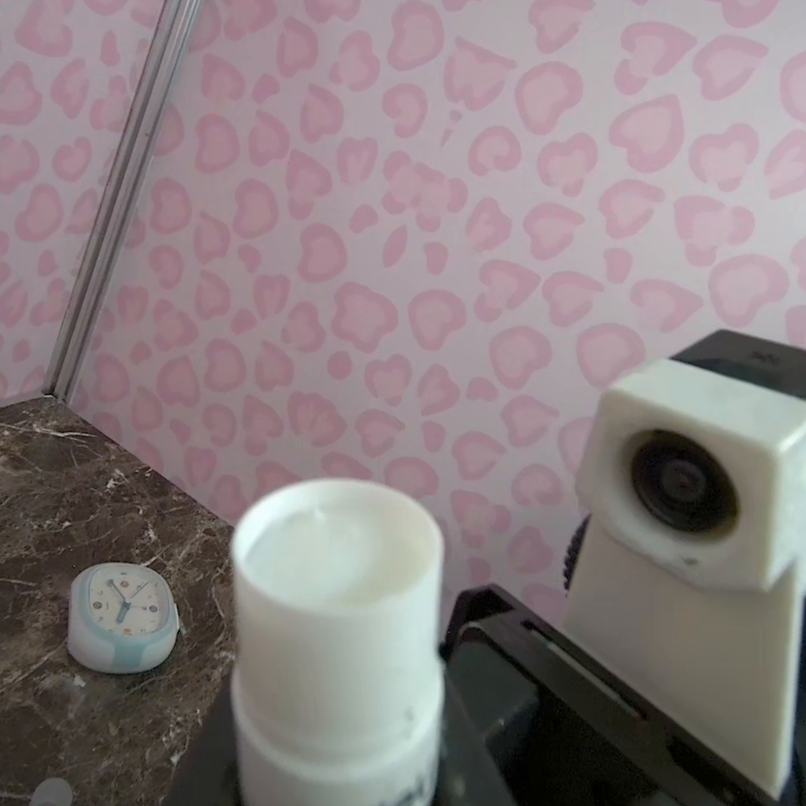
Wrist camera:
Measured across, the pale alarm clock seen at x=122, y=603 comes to 0.094 m.
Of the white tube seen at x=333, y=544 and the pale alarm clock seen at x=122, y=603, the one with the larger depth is the pale alarm clock.
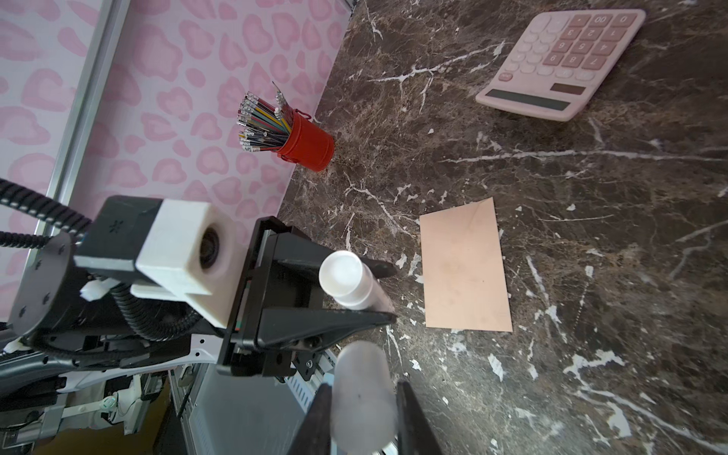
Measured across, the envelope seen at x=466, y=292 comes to 0.109 m.
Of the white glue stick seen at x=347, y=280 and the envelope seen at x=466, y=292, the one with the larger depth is the envelope.
